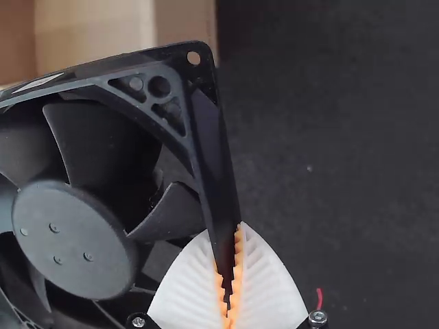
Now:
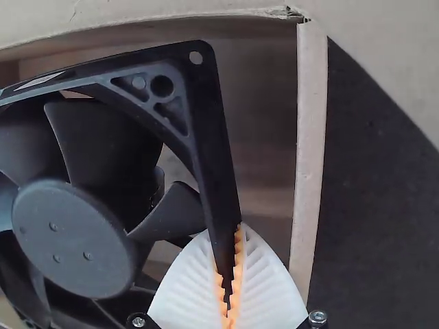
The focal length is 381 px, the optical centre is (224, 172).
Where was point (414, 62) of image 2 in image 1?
out of view
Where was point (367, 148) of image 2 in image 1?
out of view
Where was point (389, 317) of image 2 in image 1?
[317, 121]
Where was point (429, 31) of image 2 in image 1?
out of view
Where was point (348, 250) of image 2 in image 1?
[263, 46]
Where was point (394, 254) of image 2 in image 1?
[304, 49]
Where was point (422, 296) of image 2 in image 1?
[346, 98]
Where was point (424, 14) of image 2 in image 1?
out of view
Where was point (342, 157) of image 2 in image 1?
out of view
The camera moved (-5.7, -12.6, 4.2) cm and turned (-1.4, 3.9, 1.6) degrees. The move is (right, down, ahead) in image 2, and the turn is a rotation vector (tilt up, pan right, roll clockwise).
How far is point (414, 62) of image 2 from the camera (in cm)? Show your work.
In image 1: out of view, so can't triangulate
Estimated depth ≈ 14.6 cm
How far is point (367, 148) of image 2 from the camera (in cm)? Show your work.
In image 1: out of view, so can't triangulate
Estimated depth ≈ 16.5 cm
